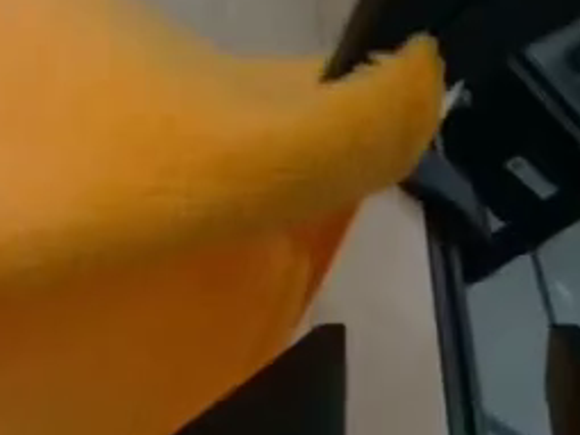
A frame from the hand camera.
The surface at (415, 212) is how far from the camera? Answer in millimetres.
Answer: 268
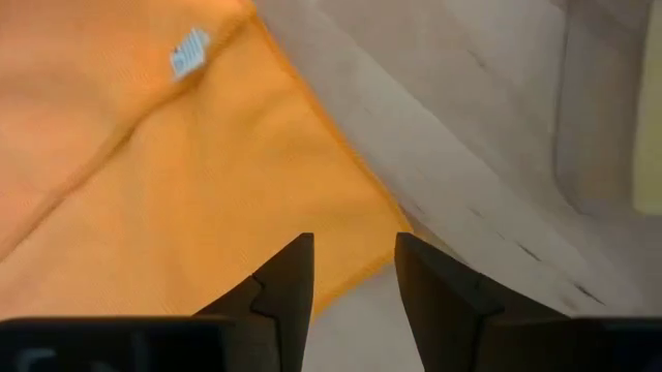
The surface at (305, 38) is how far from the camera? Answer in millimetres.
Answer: 174
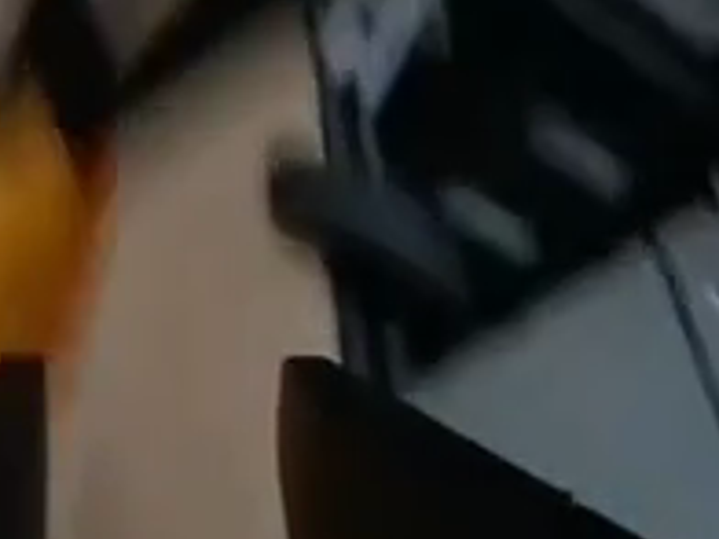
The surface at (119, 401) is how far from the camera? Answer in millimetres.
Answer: 205
